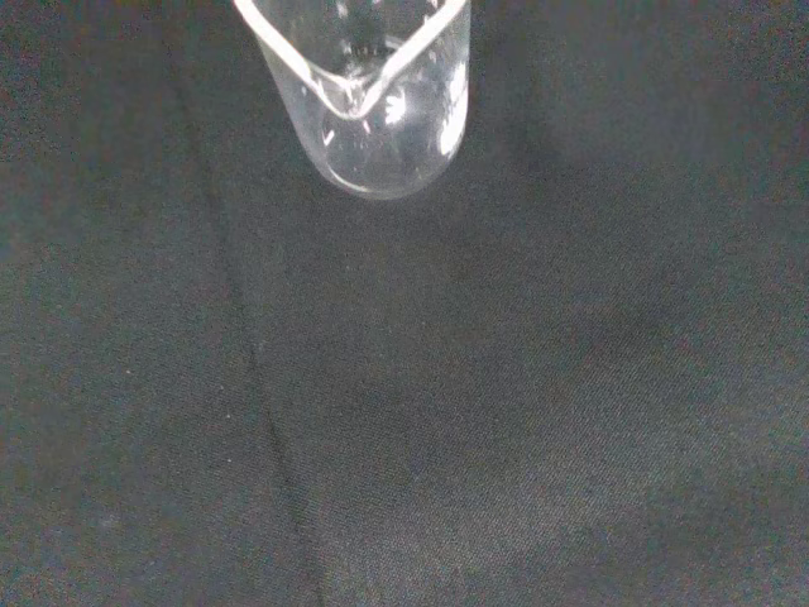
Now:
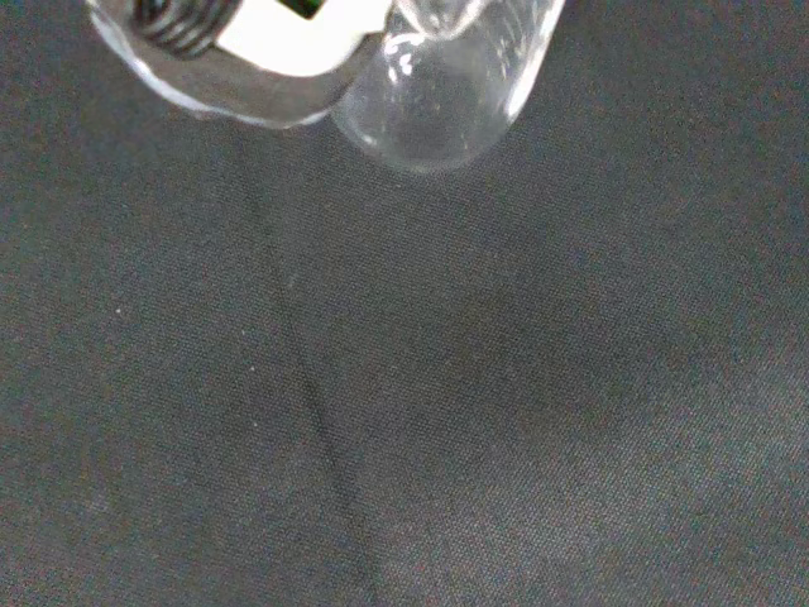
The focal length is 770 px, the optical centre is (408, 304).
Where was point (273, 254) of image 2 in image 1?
[247, 324]
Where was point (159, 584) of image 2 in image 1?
[154, 585]
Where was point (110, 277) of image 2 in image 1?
[122, 345]
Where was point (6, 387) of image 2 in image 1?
[44, 432]
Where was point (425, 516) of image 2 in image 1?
[360, 534]
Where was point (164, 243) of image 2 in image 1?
[164, 317]
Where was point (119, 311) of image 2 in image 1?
[129, 372]
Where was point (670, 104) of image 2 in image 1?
[571, 194]
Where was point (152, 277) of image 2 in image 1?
[154, 344]
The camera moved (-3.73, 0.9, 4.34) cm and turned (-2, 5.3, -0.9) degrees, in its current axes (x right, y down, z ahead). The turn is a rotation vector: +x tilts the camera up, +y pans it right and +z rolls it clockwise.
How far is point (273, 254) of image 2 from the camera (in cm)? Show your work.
Match in image 1: (247, 324)
Lens distortion: small
With the camera's turn undone = (247, 324) rotated by (2, -5.3, 0.9) degrees = (171, 294)
Parallax in x = 171 - 273 = -102 px
Pixels from centre = 171 - 408 = -237 px
Depth = (focal length × move right - pixels from centre × move ahead) / parallax = (770 × (-3.73) - (-237) × 4.34) / (-102) = (-2872.1 - (-1028.58)) / (-102) = -1843.52 / (-102) = 18.1 cm
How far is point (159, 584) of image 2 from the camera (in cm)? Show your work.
Match in image 1: (154, 585)
Lens distortion: small
With the camera's turn undone = (154, 585) rotated by (2, -5.3, 0.9) degrees = (72, 560)
Parallax in x = 72 - 159 = -87 px
Pixels from centre = 72 - 408 = -336 px
Depth = (focal length × move right - pixels from centre × move ahead) / parallax = (770 × (-3.73) - (-336) × 4.34) / (-87) = (-2872.1 - (-1458.24)) / (-87) = -1413.86 / (-87) = 16.3 cm
